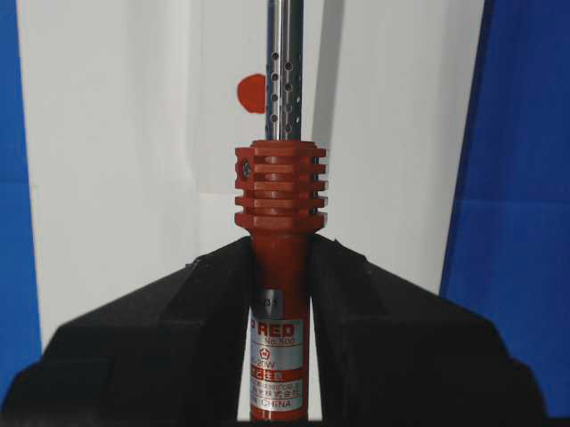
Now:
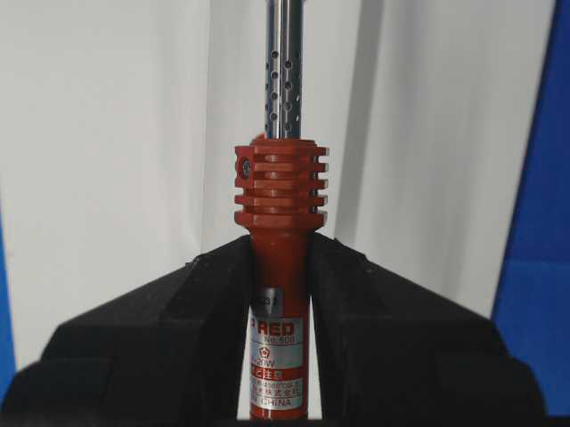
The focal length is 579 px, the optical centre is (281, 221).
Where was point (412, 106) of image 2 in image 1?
[378, 38]
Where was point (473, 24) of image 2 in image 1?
out of view
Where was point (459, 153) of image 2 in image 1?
[419, 81]
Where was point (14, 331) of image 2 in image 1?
[35, 244]
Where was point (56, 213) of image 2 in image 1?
[73, 135]
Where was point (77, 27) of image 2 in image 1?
out of view
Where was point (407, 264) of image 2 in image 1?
[378, 183]
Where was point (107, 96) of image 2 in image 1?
[117, 29]
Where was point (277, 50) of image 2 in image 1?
moved
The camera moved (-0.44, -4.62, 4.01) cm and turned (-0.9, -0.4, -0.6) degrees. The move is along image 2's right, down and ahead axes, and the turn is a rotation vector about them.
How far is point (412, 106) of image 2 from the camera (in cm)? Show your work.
Same point in image 1: (378, 38)
Lens distortion: small
Without the rotation = (378, 38) rotated by (0.9, 0.4, 0.6) degrees = (385, 29)
Parallax in y = 29 - 106 = -77 px
Pixels from centre = 29 - 221 = -192 px
Depth = (focal length × move down - pixels from centre × move ahead) / parallax = (579 × (-4.62) - (-192) × 4.01) / (-77) = (-2674.98 - (-769.92)) / (-77) = -1905.06 / (-77) = 24.7 cm
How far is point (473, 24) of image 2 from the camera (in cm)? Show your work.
Same point in image 1: out of view, so can't triangulate
Depth by eye ≈ 23.5 cm
